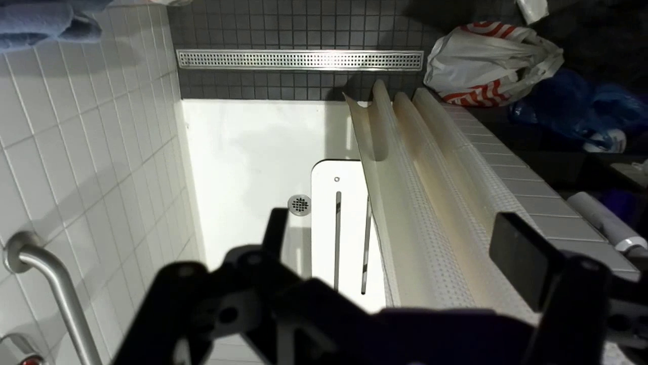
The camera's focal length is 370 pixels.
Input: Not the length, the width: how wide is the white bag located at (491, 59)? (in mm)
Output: 307
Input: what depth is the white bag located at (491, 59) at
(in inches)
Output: 51.6
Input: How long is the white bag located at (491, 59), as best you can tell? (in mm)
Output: 484
